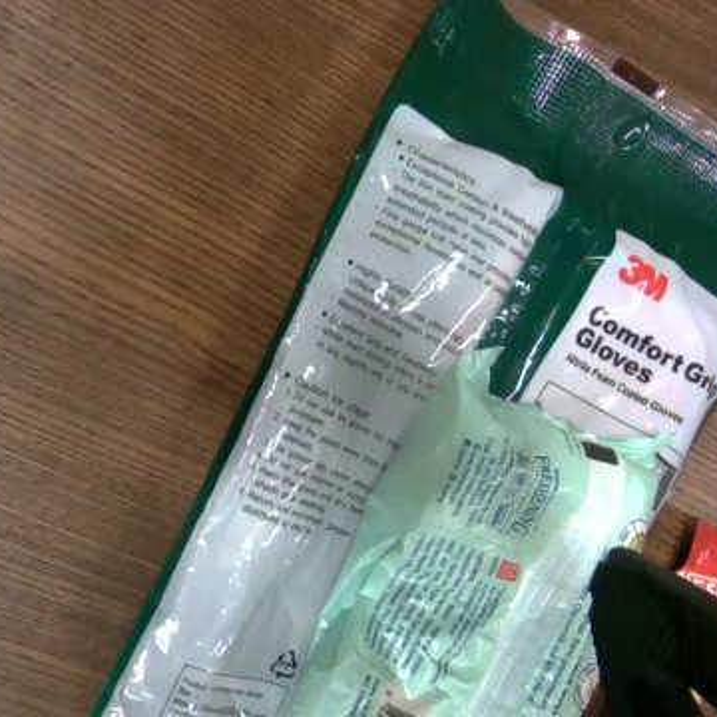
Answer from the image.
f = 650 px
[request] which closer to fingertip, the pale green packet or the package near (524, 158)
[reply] pale green packet
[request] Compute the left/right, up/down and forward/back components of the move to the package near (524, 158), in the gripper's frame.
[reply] right by 73 mm, then up by 44 mm, then forward by 116 mm
